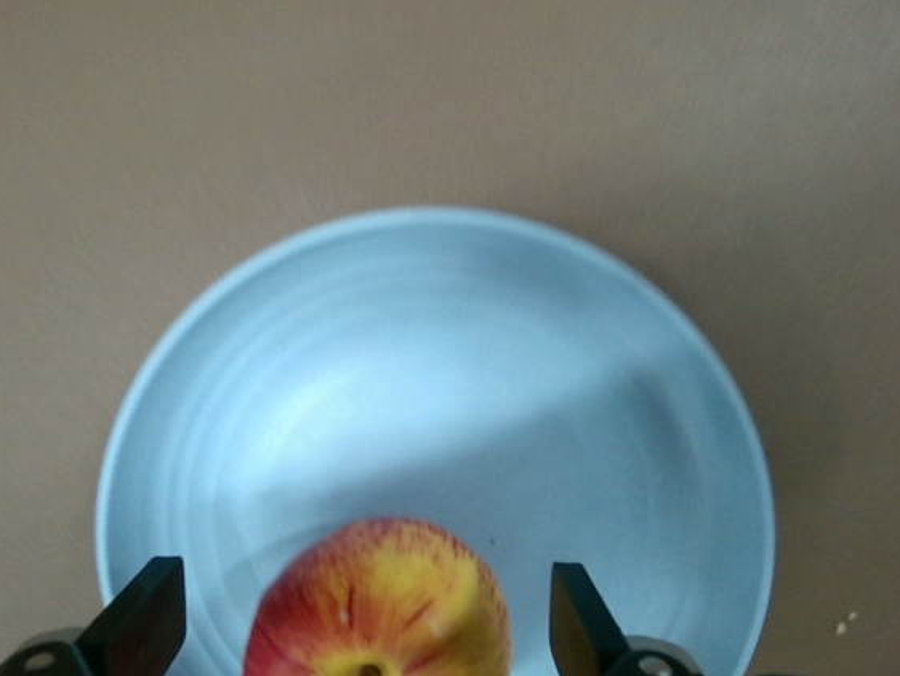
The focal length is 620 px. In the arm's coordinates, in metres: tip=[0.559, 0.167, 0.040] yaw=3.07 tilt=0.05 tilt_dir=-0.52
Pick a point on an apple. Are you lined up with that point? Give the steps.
Apple: pixel (380, 641)
Going straight down, the gripper lands at: (369, 598)
Gap right in the picture ≈ 0.004 m
Gap up in the picture ≈ -0.003 m
Picture right, in the arm's axes = (cos(yaw), sin(yaw)) = (cos(3.07), sin(3.07)) = (-0.997, 0.072)
Picture up, in the arm's axes = (-sin(yaw), cos(yaw)) = (-0.072, -0.997)
Move = gap right * picture right + gap up * picture up = 0.004 * (-0.997, 0.072) + (-0.003) * (-0.072, -0.997) = (-0.004, 0.003) m
Goal = tip + move = (0.559, 0.167) + (-0.004, 0.003) = (0.555, 0.170) m
Length of the move = sqrt((-0.004)^2 + 0.003^2) = 0.005 m
Lined up (within 0.02 m)? 0.005 < 0.02, so yes
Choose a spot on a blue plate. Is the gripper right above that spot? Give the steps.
Blue plate: pixel (458, 369)
Going straight down, the gripper lands at: (369, 598)
Gap right in the picture ≈ 0.026 m
Gap up in the picture ≈ 0.058 m
Picture right, in the arm's axes = (cos(yaw), sin(yaw)) = (cos(3.07), sin(3.07)) = (-0.997, 0.072)
Picture up, in the arm's axes = (-sin(yaw), cos(yaw)) = (-0.072, -0.997)
Move = gap right * picture right + gap up * picture up = 0.026 * (-0.997, 0.072) + 0.058 * (-0.072, -0.997) = (-0.030, -0.056) m
Goal = tip + move = (0.559, 0.167) + (-0.030, -0.056) = (0.529, 0.111) m
Length of the move = sqrt((-0.030)^2 + (-0.056)^2) = 0.064 m
Lined up (within 0.02 m)? 0.064 >= 0.02, so no
